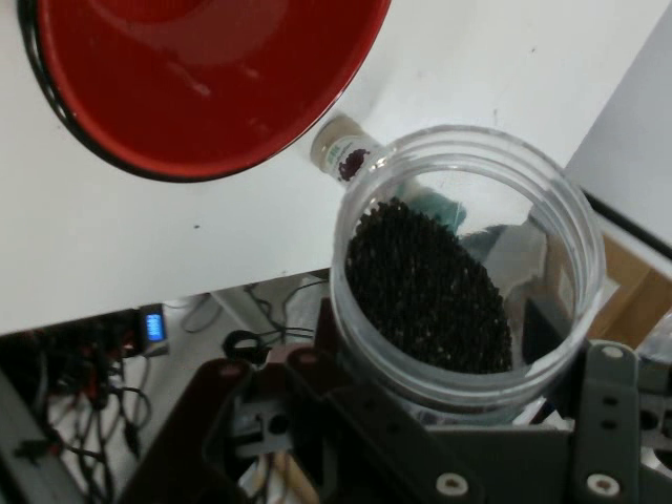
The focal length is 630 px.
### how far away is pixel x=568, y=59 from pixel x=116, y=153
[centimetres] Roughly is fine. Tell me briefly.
distance from pixel x=116, y=153 to pixel x=568, y=59 is roughly 50 centimeters

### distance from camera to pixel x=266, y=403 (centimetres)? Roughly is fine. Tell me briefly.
In this image, the depth of pixel x=266, y=403 is roughly 14 centimeters.

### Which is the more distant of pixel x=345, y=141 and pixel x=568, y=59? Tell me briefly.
In this photo, of pixel x=345, y=141 and pixel x=568, y=59, the more distant one is pixel x=568, y=59.

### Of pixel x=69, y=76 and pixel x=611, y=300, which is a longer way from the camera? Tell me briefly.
Seen from the camera, of pixel x=69, y=76 and pixel x=611, y=300 the further one is pixel x=611, y=300.

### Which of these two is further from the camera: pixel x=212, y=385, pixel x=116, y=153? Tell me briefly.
Of pixel x=212, y=385 and pixel x=116, y=153, the one with the larger depth is pixel x=116, y=153.

